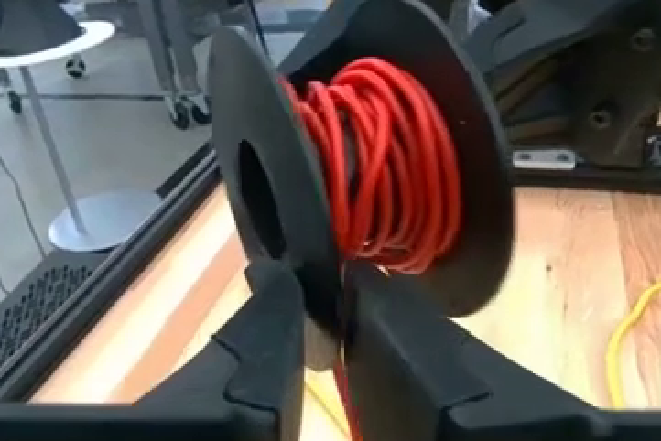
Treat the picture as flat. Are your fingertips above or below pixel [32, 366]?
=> above
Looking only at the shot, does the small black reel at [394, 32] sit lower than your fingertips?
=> no
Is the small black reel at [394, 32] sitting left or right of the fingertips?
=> right
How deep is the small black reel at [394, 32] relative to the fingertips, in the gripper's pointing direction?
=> 31 mm
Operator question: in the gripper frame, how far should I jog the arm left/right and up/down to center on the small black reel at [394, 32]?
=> 15 mm right, 43 mm up
